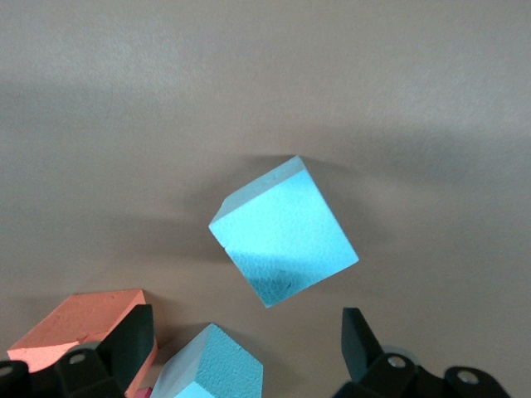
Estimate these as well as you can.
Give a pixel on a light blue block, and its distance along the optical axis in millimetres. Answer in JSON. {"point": [282, 231], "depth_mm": 168}
